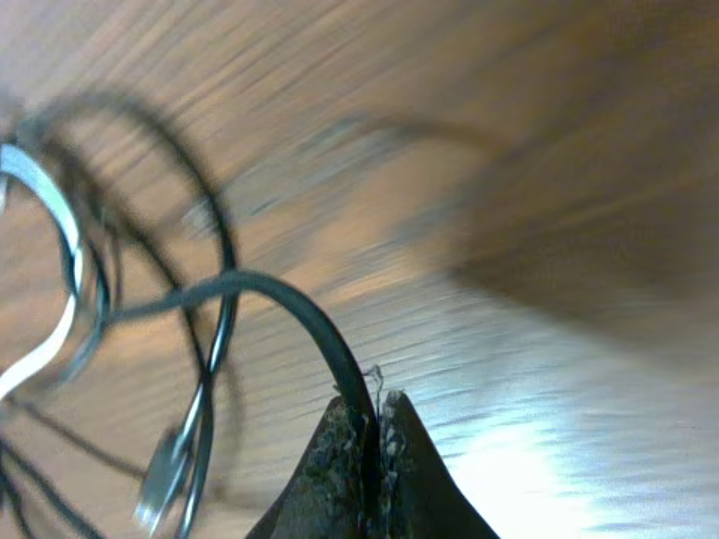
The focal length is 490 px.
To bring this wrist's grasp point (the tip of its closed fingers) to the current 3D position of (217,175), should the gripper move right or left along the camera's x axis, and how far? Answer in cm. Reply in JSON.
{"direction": "left", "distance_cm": 5.0}

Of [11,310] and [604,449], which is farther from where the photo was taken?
[11,310]

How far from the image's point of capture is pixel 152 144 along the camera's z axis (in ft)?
0.60

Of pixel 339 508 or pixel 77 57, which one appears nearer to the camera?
pixel 339 508

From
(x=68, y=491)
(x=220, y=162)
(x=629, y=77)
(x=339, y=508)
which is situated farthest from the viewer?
(x=68, y=491)

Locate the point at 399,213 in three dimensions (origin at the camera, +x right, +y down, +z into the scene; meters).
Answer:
(0.012, -0.017, 0.145)

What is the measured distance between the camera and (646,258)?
118 mm

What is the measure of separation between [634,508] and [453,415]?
0.166 ft

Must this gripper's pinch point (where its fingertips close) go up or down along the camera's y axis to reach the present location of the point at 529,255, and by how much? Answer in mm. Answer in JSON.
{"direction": "up", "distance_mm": 38}

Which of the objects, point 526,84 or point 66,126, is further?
point 66,126

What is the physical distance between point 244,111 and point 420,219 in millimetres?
72

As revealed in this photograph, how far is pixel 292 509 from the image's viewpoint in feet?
0.20

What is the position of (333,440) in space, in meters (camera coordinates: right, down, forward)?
(-0.004, 0.028, 0.079)

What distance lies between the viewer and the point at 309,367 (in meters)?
0.16

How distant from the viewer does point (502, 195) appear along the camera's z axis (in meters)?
0.13

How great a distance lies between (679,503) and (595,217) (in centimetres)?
7.4

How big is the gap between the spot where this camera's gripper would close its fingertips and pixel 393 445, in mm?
25

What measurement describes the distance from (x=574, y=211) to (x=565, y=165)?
0.48 inches

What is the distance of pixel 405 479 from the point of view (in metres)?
0.06

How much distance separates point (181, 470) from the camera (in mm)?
191

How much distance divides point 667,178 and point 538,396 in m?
0.06

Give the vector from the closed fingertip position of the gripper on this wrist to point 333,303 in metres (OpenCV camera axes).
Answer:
(-0.008, -0.024, 0.061)

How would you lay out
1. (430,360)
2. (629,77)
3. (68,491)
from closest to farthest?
1. (629,77)
2. (430,360)
3. (68,491)

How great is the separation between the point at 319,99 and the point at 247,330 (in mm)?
82

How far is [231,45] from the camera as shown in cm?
16.5

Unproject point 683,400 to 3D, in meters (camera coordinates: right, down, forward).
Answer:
(0.079, 0.032, 0.118)

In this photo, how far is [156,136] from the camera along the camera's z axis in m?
0.18
